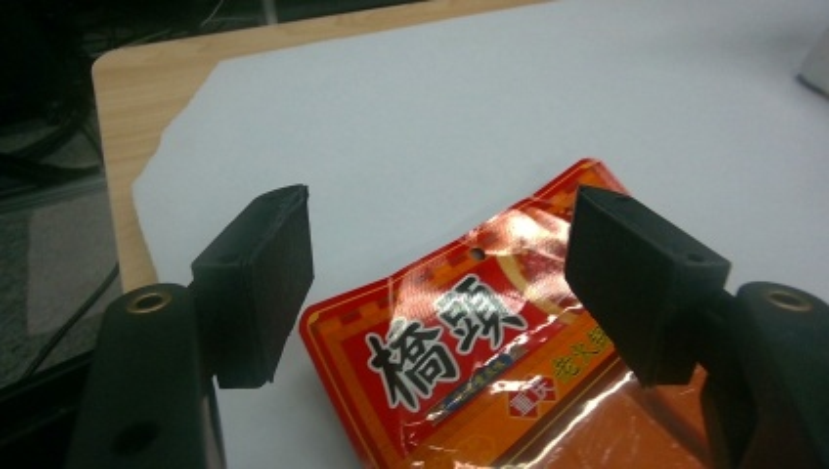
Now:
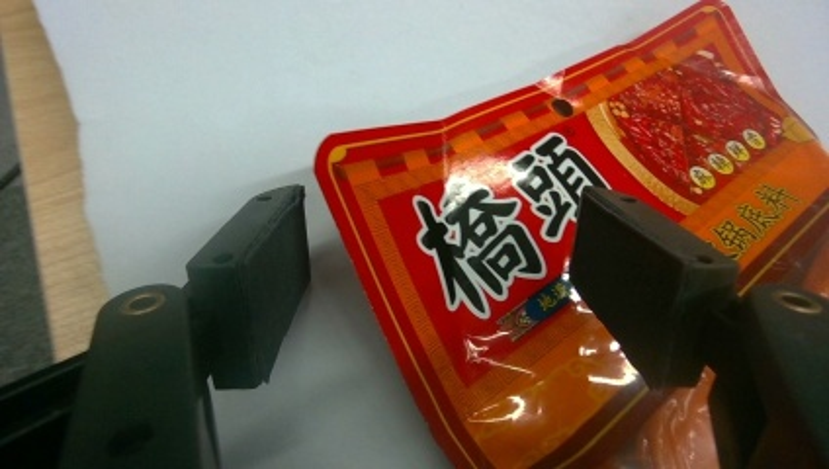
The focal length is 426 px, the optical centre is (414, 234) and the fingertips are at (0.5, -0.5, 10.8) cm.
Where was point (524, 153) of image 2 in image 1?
[447, 292]
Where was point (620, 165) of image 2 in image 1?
[519, 291]
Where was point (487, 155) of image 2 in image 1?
[420, 297]
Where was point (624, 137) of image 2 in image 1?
[523, 270]
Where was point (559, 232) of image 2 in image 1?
[470, 347]
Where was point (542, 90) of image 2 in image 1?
[462, 244]
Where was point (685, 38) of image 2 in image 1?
[572, 187]
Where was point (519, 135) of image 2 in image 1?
[444, 280]
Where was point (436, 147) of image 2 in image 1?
[384, 297]
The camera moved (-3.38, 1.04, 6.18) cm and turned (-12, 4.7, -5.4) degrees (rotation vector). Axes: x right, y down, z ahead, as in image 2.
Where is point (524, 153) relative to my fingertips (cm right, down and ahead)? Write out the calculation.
Match in image 1: (447, 292)
Lens distortion: small
Without the rotation = (447, 292) rotated by (12, -4.7, 5.4) degrees = (410, 204)
Shift in x = 410 - 524 = -114 px
Pixels from centre = 410 - 414 = -4 px
Depth = (focal length × move right - pixels from centre × move ahead) / shift = (426 × (-3.38) - (-4) × 6.18) / (-114) = (-1439.88 - (-24.72)) / (-114) = -1415.16 / (-114) = 12.4 cm
Right of the camera = (x - centre x) × depth / focal length = (524 - 414) × 12.4 / 426 = 3.2 cm
Down from the camera = (y - centre y) × depth / focal length = (153 - 234) × 12.4 / 426 = -2.4 cm
Offset = (right, down, depth) - fingertips = (3.2, -2.4, 12.4) - (0.5, -0.5, 10.8) = (2.7, -1.9, 1.6) cm
Between the fingers? no
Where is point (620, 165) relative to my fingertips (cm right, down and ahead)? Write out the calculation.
Match in image 1: (519, 291)
Lens distortion: small
Without the rotation = (519, 291) rotated by (12, -4.7, 5.4) degrees = (480, 209)
Shift in x = 480 - 620 = -140 px
Pixels from centre = 480 - 414 = 66 px
Depth = (focal length × move right - pixels from centre × move ahead) / shift = (426 × (-3.38) - 66 × 6.18) / (-140) = (-1439.88 - 407.88) / (-140) = -1847.76 / (-140) = 13.2 cm
Right of the camera = (x - centre x) × depth / focal length = (620 - 414) × 13.2 / 426 = 6.4 cm
Down from the camera = (y - centre y) × depth / focal length = (165 - 234) × 13.2 / 426 = -2.1 cm
Offset = (right, down, depth) - fingertips = (6.4, -2.1, 13.2) - (0.5, -0.5, 10.8) = (5.9, -1.6, 2.4) cm
Between the fingers? no
